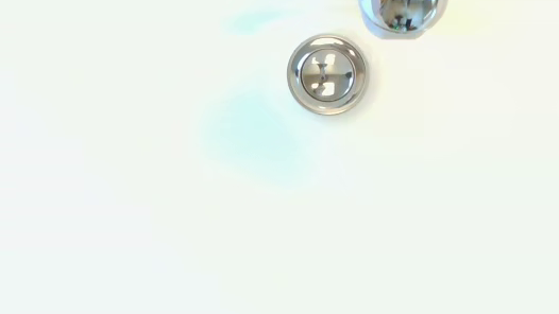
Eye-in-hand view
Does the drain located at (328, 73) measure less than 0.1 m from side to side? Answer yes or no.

Yes

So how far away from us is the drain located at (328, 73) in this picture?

Depth: 45.6 cm.

